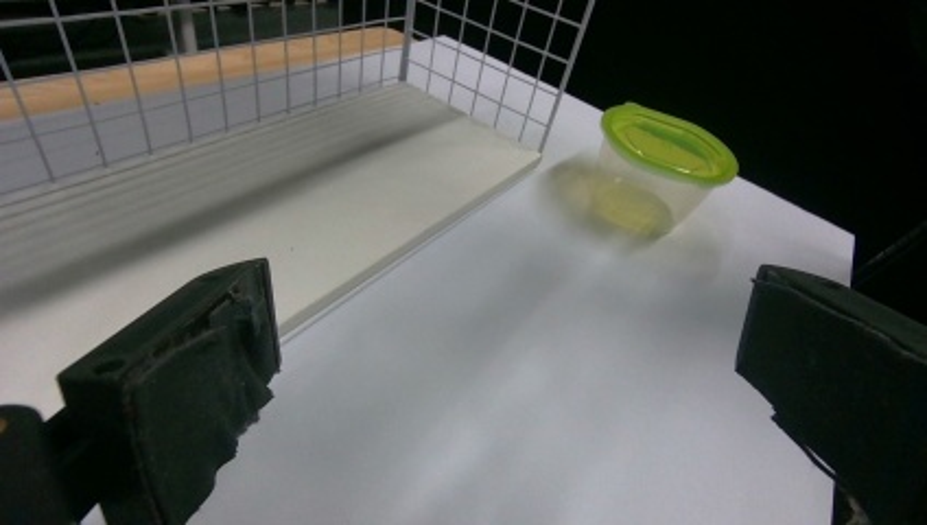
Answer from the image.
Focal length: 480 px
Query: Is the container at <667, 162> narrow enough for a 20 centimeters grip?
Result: yes
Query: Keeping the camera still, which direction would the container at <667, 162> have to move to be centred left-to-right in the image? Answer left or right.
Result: left
